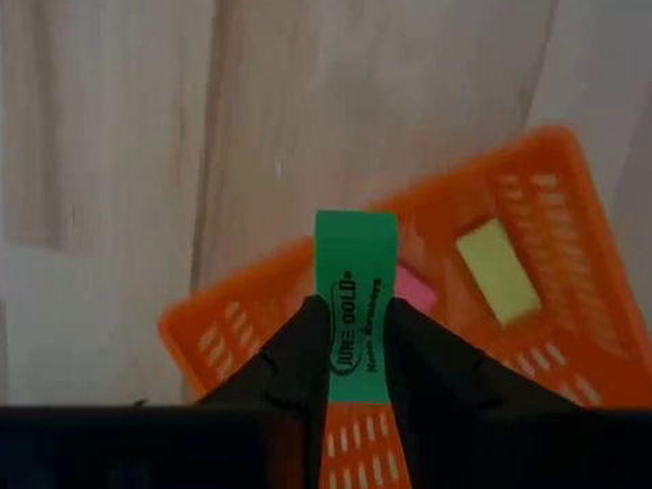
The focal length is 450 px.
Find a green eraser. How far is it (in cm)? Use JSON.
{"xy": [356, 309], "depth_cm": 10.4}
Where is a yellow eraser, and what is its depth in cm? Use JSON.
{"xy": [495, 270], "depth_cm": 19.7}
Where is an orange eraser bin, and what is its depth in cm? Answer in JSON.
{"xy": [561, 223], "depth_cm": 16.0}
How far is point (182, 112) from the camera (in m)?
0.197
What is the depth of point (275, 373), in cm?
6.8
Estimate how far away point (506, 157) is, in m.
0.146
